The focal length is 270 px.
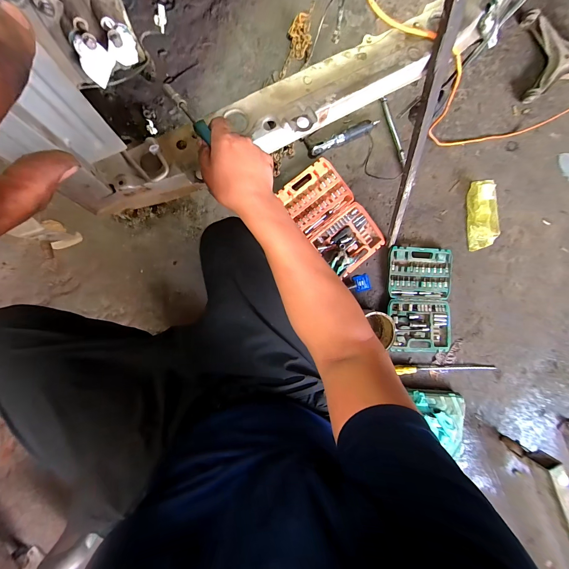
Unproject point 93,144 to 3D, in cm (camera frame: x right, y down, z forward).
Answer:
(-26.8, -19.6, 38.0)

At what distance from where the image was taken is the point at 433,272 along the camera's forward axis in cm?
104.5

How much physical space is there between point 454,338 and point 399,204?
61.3 centimetres

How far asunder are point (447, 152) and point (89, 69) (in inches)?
44.39

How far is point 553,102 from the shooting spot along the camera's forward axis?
1.075 meters

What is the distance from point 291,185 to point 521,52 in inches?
42.05

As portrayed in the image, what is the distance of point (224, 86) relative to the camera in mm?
969

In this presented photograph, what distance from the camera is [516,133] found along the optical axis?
3.512 ft

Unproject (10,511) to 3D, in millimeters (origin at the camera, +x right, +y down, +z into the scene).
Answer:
(-875, 725, 864)

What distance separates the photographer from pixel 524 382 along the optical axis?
1.101 m

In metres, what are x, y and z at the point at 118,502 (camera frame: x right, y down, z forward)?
(-0.257, 0.338, 0.419)

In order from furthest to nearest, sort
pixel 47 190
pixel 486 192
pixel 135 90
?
pixel 486 192, pixel 135 90, pixel 47 190

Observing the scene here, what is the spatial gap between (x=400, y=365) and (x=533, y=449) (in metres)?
0.613

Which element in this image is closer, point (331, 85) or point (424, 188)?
point (331, 85)

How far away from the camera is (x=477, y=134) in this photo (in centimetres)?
106.8

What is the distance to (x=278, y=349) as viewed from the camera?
0.481 metres

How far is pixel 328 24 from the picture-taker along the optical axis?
0.939m

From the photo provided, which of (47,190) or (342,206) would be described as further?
(342,206)

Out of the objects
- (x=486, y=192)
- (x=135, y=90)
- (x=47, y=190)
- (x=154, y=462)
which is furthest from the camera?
(x=486, y=192)

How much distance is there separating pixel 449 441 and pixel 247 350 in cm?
93.7

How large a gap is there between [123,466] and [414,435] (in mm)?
435

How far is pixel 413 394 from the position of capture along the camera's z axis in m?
1.010

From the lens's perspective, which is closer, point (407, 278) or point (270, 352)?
point (270, 352)
